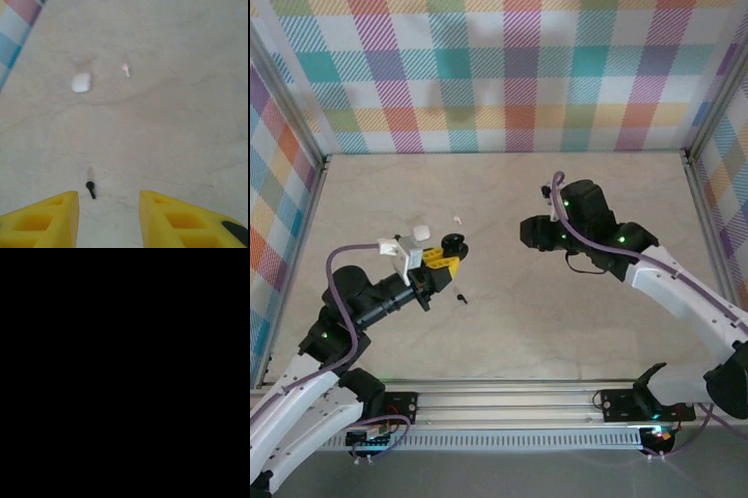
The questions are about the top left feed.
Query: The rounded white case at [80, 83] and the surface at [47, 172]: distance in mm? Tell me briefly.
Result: Approximately 206mm.
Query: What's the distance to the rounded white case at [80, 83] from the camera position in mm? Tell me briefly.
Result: Around 438mm.
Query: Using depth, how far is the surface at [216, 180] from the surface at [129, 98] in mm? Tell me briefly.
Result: I'd say 201mm.
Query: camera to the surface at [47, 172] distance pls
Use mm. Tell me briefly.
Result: Looks like 424mm.
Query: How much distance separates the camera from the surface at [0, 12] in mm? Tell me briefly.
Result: The camera is 605mm from the surface at [0, 12].
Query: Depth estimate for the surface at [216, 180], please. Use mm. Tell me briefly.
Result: I'd estimate 295mm.
